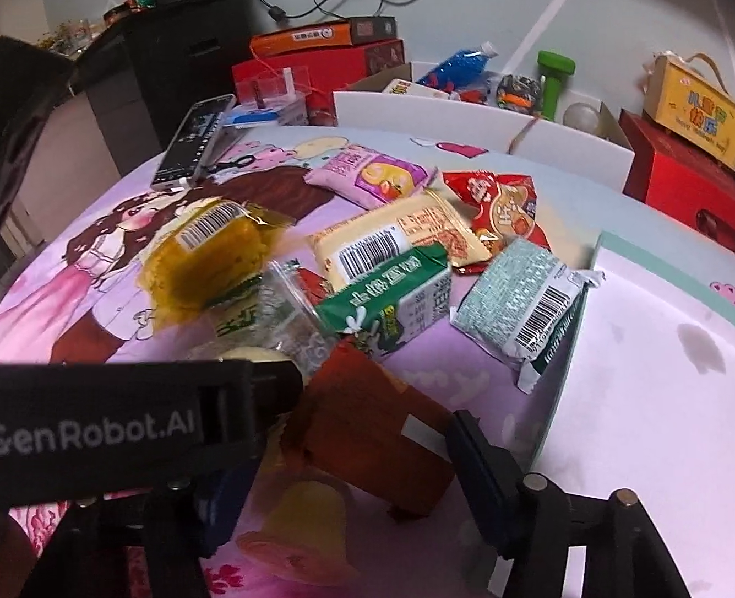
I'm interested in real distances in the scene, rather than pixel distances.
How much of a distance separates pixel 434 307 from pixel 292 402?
0.094 meters

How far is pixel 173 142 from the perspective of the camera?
37.4 cm

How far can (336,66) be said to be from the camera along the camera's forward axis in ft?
1.623

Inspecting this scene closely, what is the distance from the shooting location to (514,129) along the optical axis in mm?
346

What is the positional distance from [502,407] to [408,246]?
0.097 metres

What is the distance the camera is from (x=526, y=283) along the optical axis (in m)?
0.159

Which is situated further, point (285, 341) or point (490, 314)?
point (490, 314)

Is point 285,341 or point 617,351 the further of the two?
point 617,351

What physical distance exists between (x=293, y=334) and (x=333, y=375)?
1.60 inches

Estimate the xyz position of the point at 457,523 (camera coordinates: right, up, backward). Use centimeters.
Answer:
(3.9, -9.3, -11.7)

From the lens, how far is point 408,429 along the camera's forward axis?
0.107 metres

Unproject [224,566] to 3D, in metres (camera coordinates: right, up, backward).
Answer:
(-0.063, -0.117, -0.105)

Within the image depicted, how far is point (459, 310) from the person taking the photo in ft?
0.581

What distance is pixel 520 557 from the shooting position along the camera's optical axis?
0.161 ft

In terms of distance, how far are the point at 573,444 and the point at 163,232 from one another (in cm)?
32.1

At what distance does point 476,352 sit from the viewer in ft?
0.572
